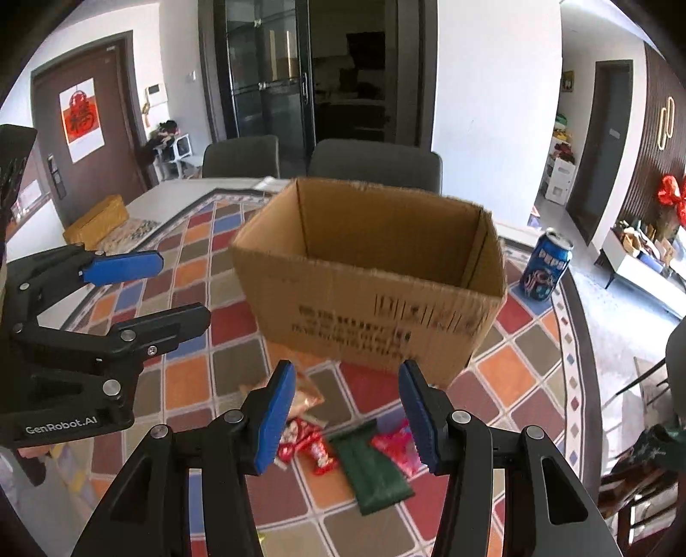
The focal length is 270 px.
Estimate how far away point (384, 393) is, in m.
0.270
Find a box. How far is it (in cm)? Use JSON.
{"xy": [370, 275], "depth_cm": 18.0}
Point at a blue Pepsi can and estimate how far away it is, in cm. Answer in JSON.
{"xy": [549, 262], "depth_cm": 30.0}
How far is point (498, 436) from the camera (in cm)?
6.9
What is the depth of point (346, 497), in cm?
19.2
